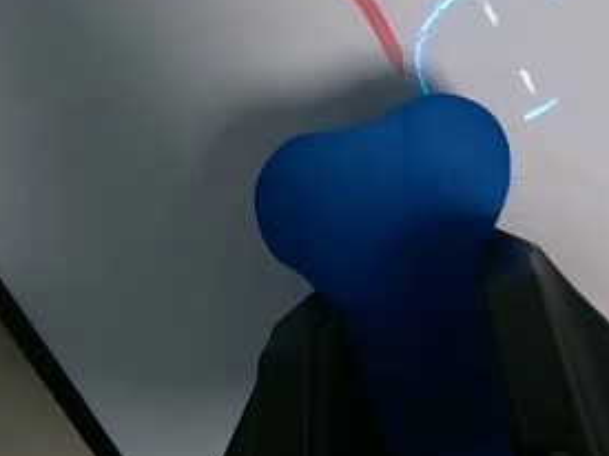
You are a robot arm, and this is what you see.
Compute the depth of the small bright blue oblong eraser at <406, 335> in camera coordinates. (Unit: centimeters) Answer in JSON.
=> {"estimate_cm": 13.0}
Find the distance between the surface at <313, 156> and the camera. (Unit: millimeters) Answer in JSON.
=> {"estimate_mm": 129}
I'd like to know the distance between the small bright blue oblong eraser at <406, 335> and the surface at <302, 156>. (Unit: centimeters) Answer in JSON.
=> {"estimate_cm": 3.1}
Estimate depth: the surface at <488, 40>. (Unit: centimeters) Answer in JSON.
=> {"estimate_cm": 15.3}
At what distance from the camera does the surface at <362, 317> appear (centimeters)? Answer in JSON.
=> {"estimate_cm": 13.0}
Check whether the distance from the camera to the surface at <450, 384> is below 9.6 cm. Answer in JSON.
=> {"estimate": false}
